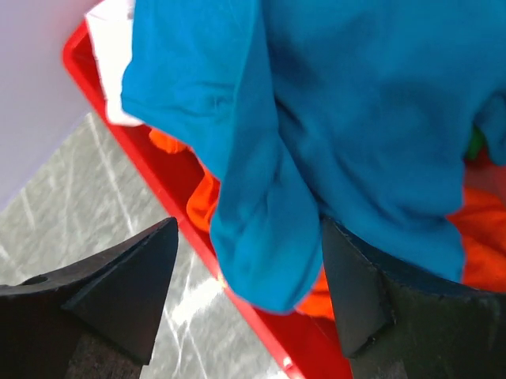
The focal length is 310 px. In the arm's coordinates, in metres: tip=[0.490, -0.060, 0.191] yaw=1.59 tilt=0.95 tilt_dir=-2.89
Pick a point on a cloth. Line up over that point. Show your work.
Cloth: pixel (333, 108)
Spot straight below the gripper: (269, 221)
Gap right in the picture ~ 0.037 m
Gap up in the picture ~ 0.063 m
Picture right, in the arm's axes = (cos(yaw), sin(yaw)) = (cos(1.59), sin(1.59)) = (-0.019, 1.000)
Picture up, in the arm's axes = (-sin(yaw), cos(yaw)) = (-1.000, -0.019)
Move = gap right * picture right + gap up * picture up = 0.037 * (-0.019, 1.000) + 0.063 * (-1.000, -0.019) = (-0.064, 0.036) m
New position = tip + move = (0.490, -0.060) + (-0.064, 0.036) = (0.426, -0.024) m
Distance to move = sqrt((-0.064)**2 + 0.036**2) = 0.073 m
Lined up before the move (within 0.02 m)? 0.073 >= 0.02, so no
